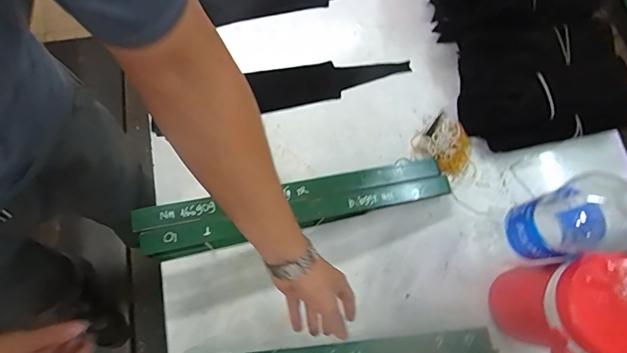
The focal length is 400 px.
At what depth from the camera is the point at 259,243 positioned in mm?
449

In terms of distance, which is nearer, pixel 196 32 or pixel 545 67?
pixel 196 32

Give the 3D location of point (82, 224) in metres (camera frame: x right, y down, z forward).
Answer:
(-0.695, 0.145, 1.213)

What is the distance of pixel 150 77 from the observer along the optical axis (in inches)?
12.48

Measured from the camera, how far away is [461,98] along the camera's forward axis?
2.467ft

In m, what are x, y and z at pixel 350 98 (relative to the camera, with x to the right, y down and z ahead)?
(0.069, -0.146, 0.756)

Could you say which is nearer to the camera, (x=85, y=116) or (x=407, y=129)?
(x=85, y=116)

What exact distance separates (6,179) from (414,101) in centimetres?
63.3

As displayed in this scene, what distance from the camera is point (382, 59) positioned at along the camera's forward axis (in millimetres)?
788

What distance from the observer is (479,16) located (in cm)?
69.8

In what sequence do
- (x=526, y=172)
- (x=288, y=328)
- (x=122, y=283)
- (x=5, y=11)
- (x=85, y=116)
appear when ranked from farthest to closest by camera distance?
(x=122, y=283) → (x=526, y=172) → (x=288, y=328) → (x=85, y=116) → (x=5, y=11)

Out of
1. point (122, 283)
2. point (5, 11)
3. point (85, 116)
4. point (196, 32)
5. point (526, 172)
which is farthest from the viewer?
point (122, 283)

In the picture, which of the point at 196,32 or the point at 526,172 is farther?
the point at 526,172

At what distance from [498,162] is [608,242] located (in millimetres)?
293

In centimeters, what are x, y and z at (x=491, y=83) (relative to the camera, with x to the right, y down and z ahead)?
(31.8, -16.5, 72.2)

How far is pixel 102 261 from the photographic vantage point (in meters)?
1.229

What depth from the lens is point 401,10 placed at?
0.808m

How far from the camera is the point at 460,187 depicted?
0.710 m

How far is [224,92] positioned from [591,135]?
0.689 m

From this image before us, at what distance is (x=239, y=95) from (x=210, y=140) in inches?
1.88

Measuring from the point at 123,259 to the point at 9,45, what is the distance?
110.7 centimetres

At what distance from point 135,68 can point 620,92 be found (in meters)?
0.720

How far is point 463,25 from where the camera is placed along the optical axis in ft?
2.402
